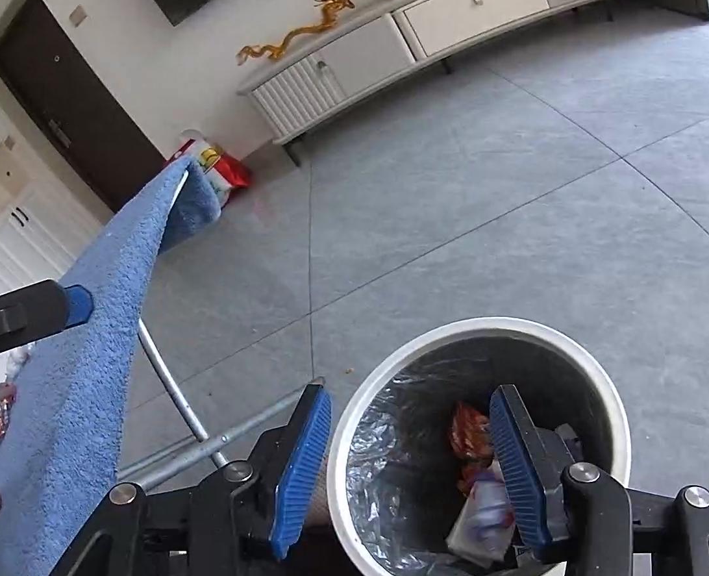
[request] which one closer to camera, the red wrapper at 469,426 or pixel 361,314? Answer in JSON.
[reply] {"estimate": "red wrapper at 469,426"}
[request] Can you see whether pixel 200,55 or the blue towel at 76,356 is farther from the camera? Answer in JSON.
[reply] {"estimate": "pixel 200,55"}
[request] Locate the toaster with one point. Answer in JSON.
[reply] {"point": null}
